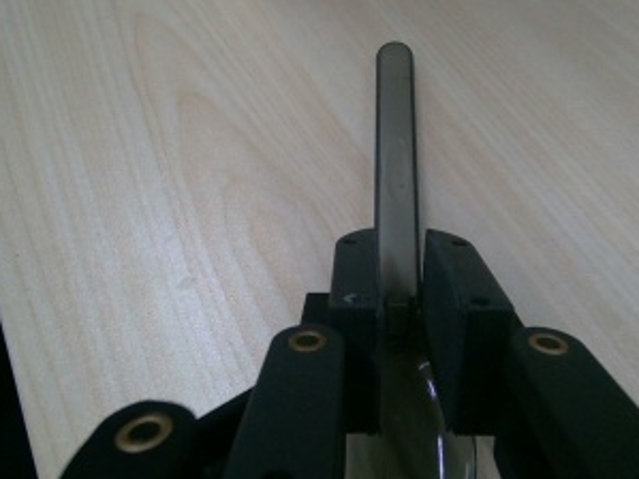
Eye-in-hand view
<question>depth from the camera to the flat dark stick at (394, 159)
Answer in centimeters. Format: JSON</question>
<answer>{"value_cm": 12}</answer>
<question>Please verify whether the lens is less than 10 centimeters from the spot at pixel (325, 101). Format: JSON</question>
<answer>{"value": false}</answer>
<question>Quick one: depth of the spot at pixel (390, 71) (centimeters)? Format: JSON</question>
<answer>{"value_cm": 14}</answer>
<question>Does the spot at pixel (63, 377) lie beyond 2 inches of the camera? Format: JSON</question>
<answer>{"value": true}</answer>
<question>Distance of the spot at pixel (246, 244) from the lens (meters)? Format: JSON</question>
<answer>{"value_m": 0.13}</answer>
